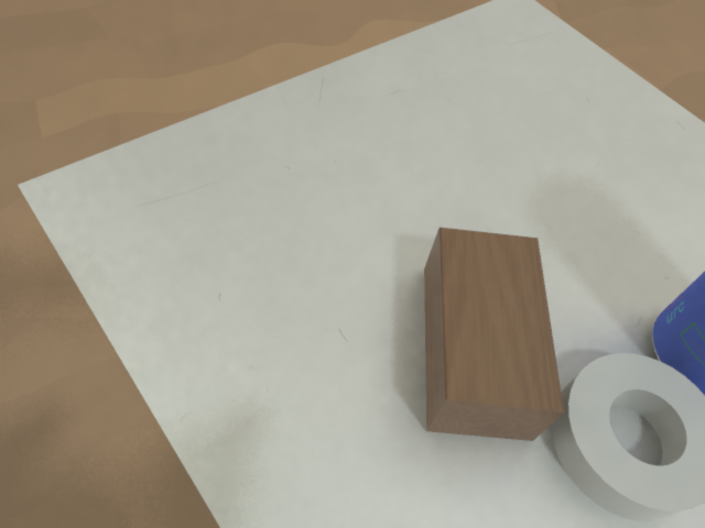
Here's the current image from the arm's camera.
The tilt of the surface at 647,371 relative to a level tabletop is 0°.
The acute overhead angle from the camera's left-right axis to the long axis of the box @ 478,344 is 87°.
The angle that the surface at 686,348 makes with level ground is 90°.
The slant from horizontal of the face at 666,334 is 90°.
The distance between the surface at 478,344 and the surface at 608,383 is 63 millimetres.
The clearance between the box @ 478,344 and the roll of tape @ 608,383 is 9 millimetres.
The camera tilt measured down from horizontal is 55°.
